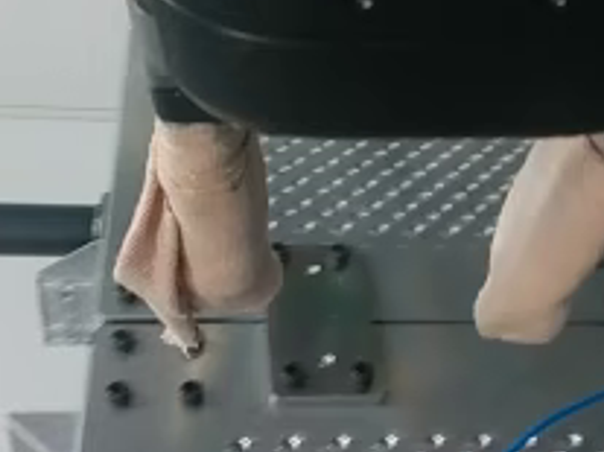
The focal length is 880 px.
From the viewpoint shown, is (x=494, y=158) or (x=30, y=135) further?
(x=30, y=135)

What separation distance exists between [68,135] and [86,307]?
4.146 feet

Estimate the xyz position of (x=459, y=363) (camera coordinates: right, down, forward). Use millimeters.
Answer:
(72, 63, 403)

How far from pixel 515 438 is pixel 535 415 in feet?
0.057

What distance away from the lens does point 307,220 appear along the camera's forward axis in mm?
474

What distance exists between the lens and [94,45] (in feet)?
5.307

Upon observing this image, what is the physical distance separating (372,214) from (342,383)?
0.129 metres

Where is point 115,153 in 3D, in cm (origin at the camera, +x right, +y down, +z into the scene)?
(-10.3, -4.0, 49.2)

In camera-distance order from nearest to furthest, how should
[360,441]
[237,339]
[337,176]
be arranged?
1. [360,441]
2. [237,339]
3. [337,176]

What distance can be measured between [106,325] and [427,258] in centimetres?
16.5

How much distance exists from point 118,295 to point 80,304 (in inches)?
2.00

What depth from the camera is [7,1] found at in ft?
5.064

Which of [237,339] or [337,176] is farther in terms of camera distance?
[337,176]

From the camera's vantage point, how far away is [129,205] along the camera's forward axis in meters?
0.469

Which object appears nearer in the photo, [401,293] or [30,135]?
[401,293]

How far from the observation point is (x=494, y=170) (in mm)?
530

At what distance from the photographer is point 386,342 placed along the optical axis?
0.410 metres

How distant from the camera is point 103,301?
411mm

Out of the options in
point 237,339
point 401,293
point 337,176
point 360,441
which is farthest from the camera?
point 337,176

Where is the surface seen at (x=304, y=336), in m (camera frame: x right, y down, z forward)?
(0.001, 0.050, 0.399)

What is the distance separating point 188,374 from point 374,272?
0.113m

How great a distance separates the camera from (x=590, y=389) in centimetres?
39.8

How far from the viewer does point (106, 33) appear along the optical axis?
63.18 inches
